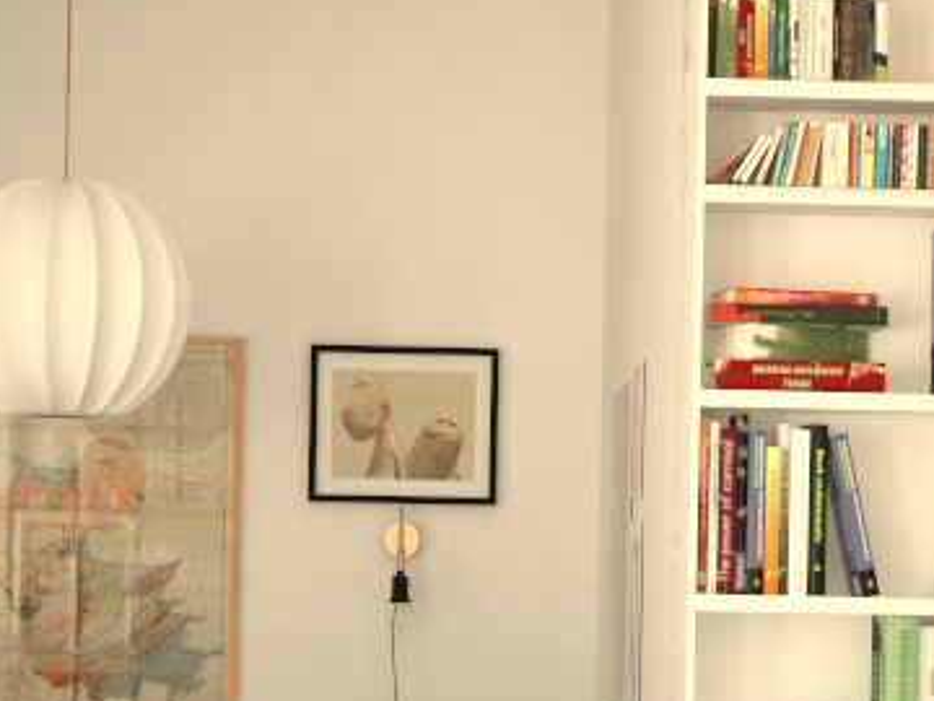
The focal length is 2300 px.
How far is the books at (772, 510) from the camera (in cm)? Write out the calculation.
Opposite edges: (774, 443), (771, 595)
Real size: about 27.1 cm
Size in the image = sqrt((774 - 771)^2 + (595 - 443)^2) = 152 px
Depth = focal length * real size / size in the image = 2300 * 27.1 / 152 = 410.1 cm
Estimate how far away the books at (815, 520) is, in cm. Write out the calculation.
Opposite edges: (819, 425), (815, 595)
Real size: about 30.5 cm
Size in the image = sqrt((819 - 815)^2 + (595 - 425)^2) = 170 px
Depth = focal length * real size / size in the image = 2300 * 30.5 / 170 = 412.6 cm
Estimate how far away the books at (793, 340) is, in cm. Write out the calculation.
Opposite edges: (717, 340), (869, 344)
Real size: about 27.4 cm
Size in the image = sqrt((869 - 717)^2 + (344 - 340)^2) = 152 px
Depth = focal length * real size / size in the image = 2300 * 27.4 / 152 = 414.6 cm
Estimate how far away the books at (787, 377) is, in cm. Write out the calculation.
Opposite edges: (712, 373), (886, 377)
Real size: about 31.3 cm
Size in the image = sqrt((886 - 712)^2 + (377 - 373)^2) = 174 px
Depth = focal length * real size / size in the image = 2300 * 31.3 / 174 = 413.7 cm
